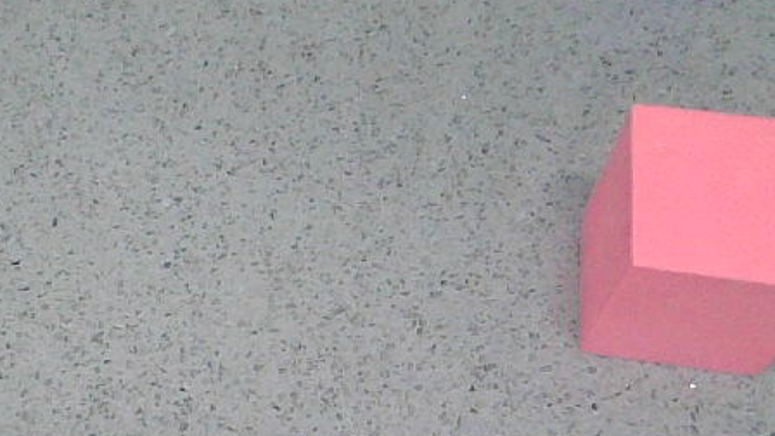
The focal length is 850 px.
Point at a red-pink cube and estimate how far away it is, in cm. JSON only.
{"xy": [711, 260], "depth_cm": 24.5}
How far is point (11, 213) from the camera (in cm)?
33.2
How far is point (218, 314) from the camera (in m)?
0.310
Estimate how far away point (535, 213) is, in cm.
32.5
